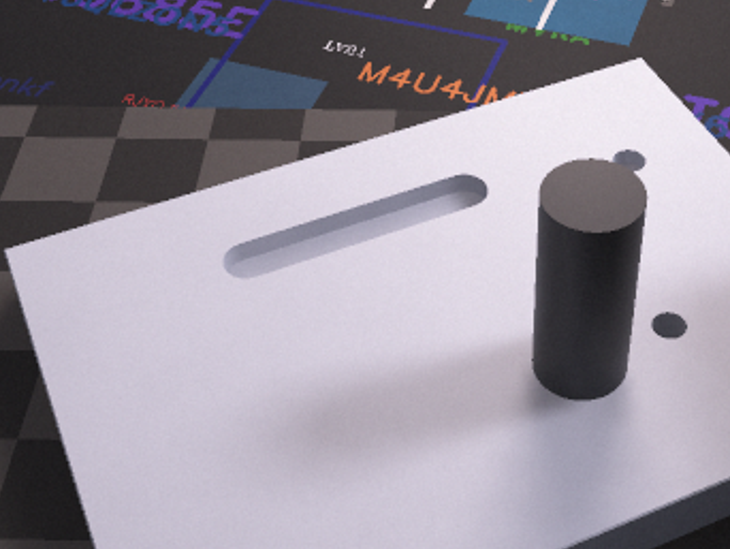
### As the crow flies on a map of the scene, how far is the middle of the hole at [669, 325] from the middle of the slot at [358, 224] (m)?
0.096

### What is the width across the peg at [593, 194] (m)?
0.025

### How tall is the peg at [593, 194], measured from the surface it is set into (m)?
0.062

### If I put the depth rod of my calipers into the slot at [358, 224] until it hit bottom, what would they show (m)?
0.007

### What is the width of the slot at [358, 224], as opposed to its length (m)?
0.015

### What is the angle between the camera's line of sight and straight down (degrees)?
44

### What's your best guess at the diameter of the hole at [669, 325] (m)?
0.010

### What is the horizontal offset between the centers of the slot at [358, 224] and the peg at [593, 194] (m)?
0.082

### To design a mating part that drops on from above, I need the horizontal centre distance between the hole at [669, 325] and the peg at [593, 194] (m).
0.028

